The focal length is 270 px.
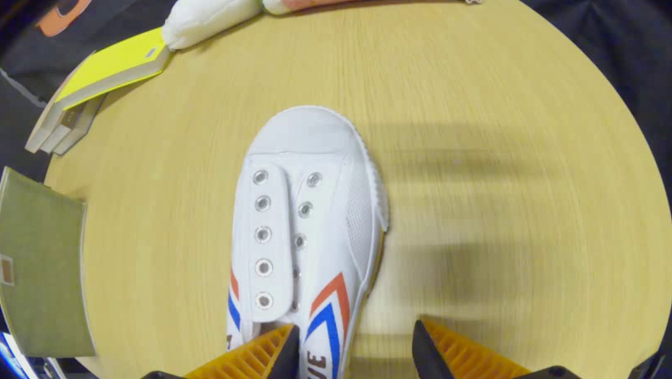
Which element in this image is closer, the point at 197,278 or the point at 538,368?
the point at 538,368

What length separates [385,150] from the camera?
7.06 inches

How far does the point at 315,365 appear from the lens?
0.349 ft

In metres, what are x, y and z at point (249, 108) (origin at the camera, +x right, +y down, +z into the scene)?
(-0.078, -0.084, 0.221)

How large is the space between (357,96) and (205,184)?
0.15 metres

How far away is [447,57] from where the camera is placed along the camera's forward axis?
0.639 feet

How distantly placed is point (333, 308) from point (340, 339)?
2.0 cm

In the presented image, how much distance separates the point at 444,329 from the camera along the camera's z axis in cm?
11.4

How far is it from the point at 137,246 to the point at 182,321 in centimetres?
11.3

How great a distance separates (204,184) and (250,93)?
0.347 feet

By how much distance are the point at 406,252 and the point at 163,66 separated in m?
0.48

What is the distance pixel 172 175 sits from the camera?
227 mm

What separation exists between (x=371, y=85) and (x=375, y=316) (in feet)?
0.63

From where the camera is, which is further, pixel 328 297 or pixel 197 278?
pixel 197 278

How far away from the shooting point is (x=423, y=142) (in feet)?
0.57

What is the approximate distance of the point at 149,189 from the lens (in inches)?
9.34

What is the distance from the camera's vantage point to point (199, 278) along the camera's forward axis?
0.18 metres

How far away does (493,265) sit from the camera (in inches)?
5.31

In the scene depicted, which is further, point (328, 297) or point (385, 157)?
point (385, 157)

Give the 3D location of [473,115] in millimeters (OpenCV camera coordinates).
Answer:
(99, -66, 171)

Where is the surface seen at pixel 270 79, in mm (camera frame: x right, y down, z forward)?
(-64, -121, 229)
